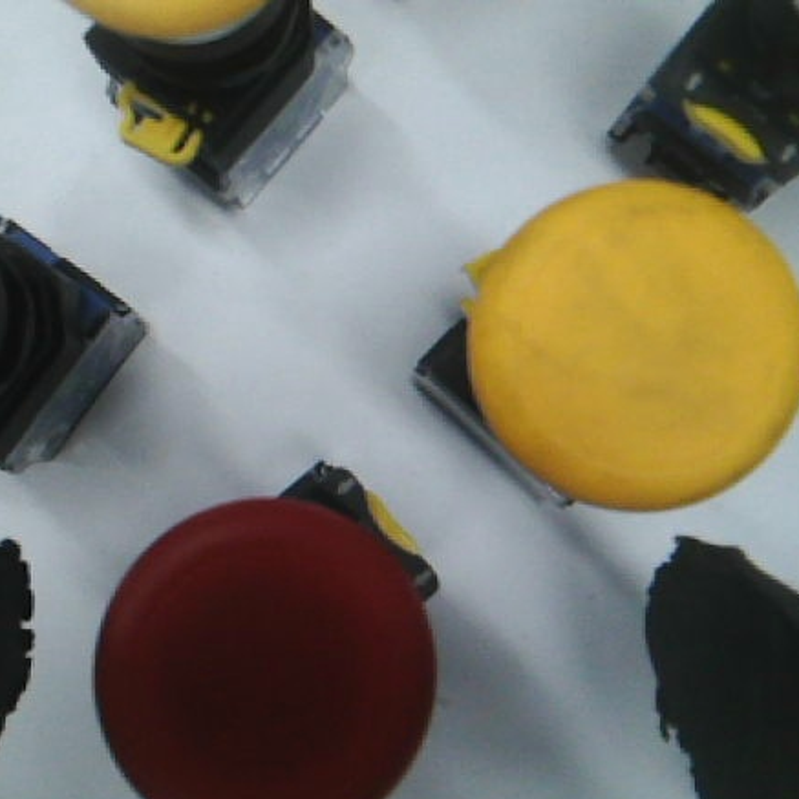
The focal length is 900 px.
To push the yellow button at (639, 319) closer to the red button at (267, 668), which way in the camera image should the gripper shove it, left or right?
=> left
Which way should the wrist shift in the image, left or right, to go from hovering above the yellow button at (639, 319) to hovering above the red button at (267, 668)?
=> left
